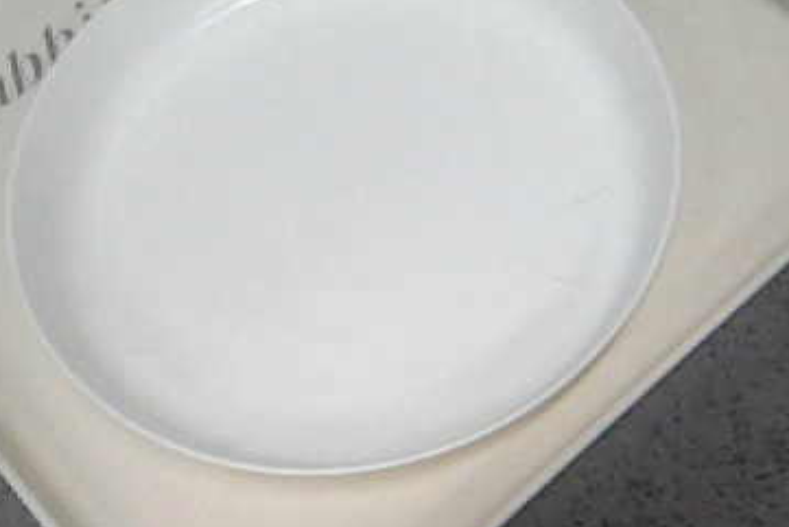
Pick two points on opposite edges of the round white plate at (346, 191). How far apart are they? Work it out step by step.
Actual size: about 18.3 cm
Edge pixels: (9, 206), (674, 206)
Size in the image = 674 - 9 = 665 px
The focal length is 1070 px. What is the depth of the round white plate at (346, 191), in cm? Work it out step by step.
Depth = focal length * actual size / size in the image = 1070 * 18.3 / 665 = 29.4 cm
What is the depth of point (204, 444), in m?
0.28
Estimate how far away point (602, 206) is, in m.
0.30
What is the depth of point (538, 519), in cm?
27.4
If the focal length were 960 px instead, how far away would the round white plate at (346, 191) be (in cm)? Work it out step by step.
Depth = focal length * actual size / size in the image = 960 * 18.3 / 665 = 26.4 cm
